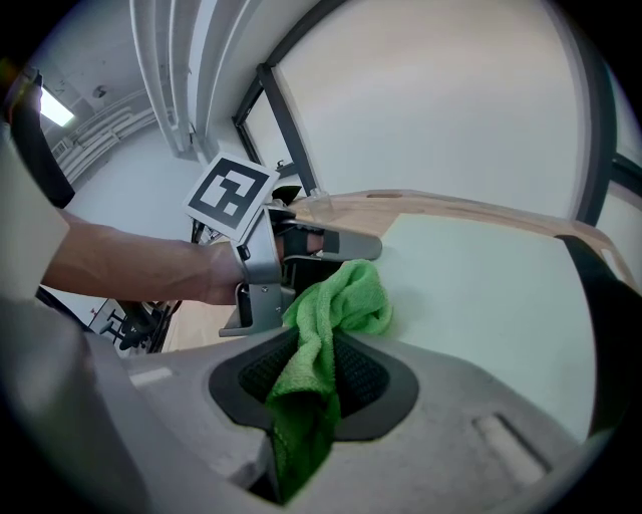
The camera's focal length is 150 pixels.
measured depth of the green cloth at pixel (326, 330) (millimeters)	94
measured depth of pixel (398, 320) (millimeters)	100
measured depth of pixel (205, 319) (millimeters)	256
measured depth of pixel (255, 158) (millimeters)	1560
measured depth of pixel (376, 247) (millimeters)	156
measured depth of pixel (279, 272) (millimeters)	110
